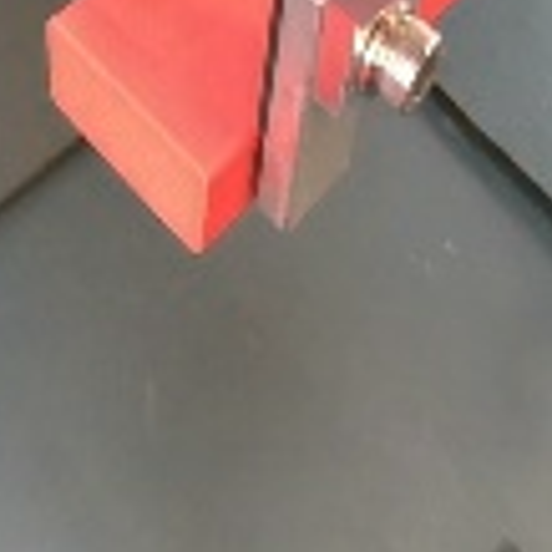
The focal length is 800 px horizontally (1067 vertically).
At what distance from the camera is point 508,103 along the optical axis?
1.202 ft

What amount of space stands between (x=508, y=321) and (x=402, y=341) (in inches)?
1.83

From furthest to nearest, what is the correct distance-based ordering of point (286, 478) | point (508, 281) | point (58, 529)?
point (508, 281)
point (286, 478)
point (58, 529)

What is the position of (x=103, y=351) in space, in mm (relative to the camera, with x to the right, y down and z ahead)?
(-69, 23, 313)

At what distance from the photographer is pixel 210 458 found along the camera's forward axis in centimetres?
30.5

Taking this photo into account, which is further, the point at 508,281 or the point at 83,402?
the point at 508,281

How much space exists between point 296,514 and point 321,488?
0.041 feet

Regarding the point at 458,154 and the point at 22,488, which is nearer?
the point at 22,488

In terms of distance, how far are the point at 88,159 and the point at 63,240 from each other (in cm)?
3.3

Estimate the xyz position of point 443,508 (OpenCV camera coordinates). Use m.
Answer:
(0.062, 0.066, 0.313)

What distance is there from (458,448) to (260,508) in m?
0.080

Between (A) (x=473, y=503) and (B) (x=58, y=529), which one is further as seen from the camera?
(A) (x=473, y=503)

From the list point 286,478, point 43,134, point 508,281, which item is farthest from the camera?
point 508,281

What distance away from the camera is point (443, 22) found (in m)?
0.375

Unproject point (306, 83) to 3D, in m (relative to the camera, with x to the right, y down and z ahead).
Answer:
(0.004, -0.021, 0.115)

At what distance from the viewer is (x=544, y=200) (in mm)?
368

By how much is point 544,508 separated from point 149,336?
6.24 inches

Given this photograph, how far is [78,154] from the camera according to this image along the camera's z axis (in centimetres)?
34.5

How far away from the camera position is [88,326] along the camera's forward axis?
31.6 centimetres

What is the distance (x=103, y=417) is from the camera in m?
0.304

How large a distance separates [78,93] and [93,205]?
0.680ft

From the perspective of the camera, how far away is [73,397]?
0.999ft

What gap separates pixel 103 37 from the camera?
0.133 meters
